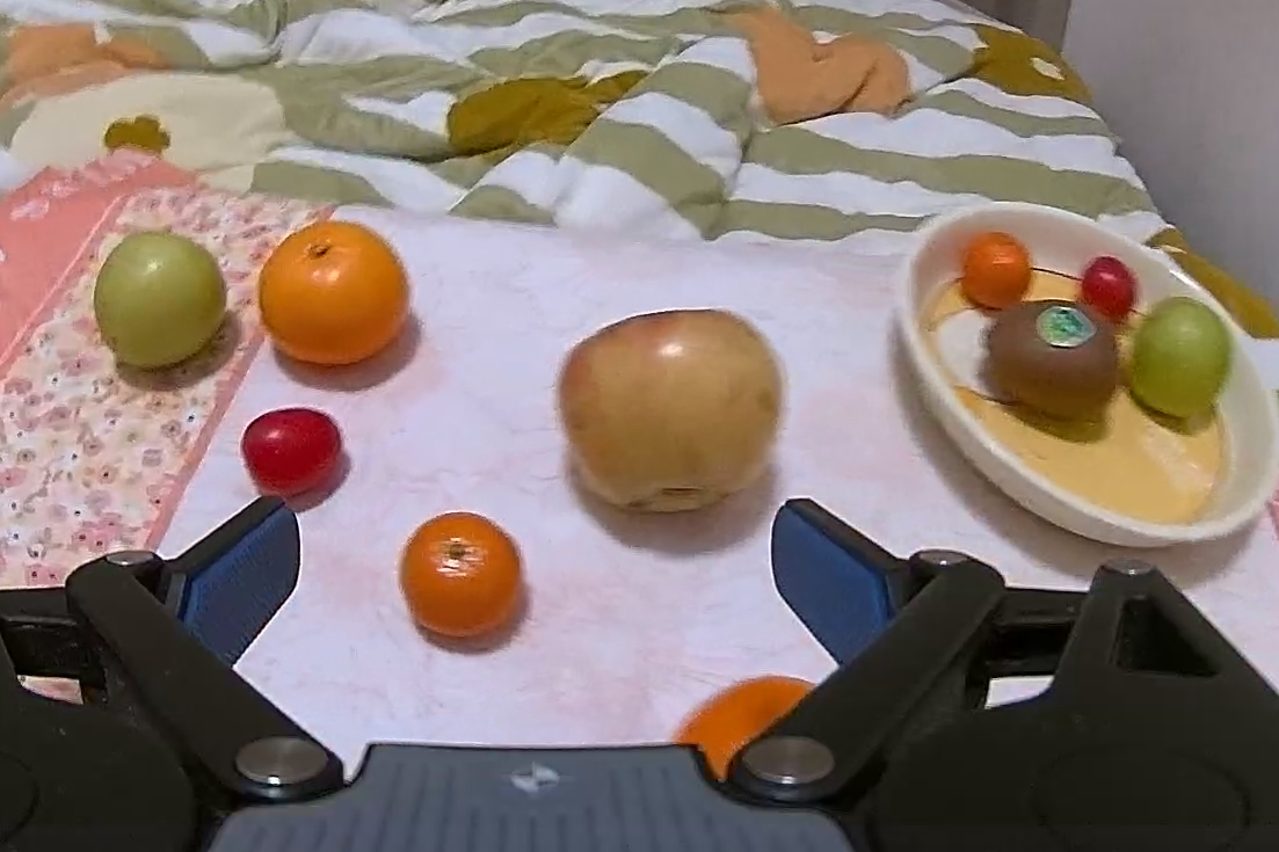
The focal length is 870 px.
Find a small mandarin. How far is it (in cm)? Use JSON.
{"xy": [459, 572], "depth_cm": 24.1}
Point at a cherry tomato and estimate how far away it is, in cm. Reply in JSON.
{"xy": [289, 449], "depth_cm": 27.9}
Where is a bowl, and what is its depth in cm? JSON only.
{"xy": [1245, 507], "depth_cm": 24.3}
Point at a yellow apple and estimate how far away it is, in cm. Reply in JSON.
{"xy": [669, 408], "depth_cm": 25.1}
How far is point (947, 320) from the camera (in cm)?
35.7
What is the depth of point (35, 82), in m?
0.82
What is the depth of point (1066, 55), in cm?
120.8
